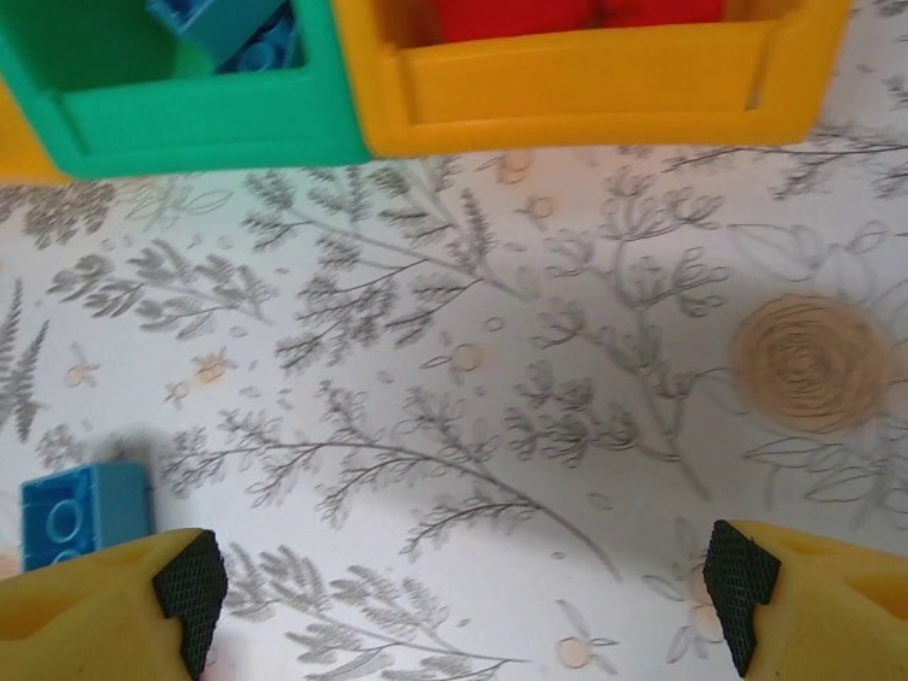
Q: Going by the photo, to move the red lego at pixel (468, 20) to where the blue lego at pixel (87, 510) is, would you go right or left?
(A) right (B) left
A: (B) left
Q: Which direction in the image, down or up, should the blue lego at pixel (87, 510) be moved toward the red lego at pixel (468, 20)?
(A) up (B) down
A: (A) up
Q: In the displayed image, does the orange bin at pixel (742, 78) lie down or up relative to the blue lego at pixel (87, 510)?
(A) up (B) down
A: (A) up
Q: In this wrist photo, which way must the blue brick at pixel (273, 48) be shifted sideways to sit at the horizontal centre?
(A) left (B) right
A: (B) right
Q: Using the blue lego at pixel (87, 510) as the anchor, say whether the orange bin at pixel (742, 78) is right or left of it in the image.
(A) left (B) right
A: (B) right
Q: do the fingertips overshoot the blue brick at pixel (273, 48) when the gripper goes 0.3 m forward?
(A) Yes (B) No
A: (A) Yes
